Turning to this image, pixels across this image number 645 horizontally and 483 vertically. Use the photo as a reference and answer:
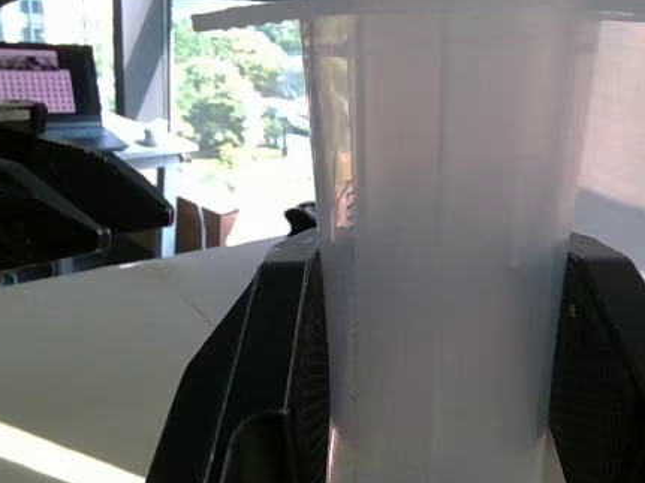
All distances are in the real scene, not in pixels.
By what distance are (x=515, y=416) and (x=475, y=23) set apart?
0.052 meters

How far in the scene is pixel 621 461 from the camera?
61mm

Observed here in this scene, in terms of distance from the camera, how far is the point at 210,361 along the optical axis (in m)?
0.067

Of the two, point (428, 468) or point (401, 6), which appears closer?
point (401, 6)

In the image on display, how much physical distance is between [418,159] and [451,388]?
1.25 inches

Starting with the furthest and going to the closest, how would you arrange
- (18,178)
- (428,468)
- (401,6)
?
(18,178), (428,468), (401,6)

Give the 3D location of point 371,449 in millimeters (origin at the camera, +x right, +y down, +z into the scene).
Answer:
(7, 30, 85)

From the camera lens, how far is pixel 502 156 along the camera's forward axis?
0.222 feet

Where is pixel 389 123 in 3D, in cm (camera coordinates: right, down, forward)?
(0.8, -1.4, 6.8)

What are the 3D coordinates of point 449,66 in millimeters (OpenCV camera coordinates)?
(14, -19, 64)

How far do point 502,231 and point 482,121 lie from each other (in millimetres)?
14

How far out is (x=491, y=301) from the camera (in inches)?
2.92

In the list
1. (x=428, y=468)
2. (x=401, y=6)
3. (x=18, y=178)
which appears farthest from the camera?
(x=18, y=178)

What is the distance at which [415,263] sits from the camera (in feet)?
0.241

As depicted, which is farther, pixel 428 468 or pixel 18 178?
pixel 18 178

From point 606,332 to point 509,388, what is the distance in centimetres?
1.9

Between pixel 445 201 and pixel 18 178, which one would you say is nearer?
pixel 445 201

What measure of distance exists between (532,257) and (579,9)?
0.030m

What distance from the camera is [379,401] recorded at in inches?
3.24

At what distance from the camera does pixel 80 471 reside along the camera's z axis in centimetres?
39.4

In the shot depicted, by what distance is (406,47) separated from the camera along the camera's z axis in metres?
0.064

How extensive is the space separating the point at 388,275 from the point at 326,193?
13mm

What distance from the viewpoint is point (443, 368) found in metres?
0.078
